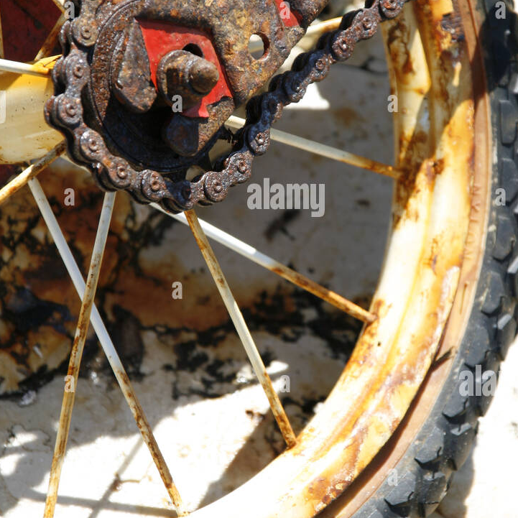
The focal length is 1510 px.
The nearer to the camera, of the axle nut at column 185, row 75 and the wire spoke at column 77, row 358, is the axle nut.
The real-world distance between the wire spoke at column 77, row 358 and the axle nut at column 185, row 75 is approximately 17.0 centimeters.
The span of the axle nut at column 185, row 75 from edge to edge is 2.4 centimeters.
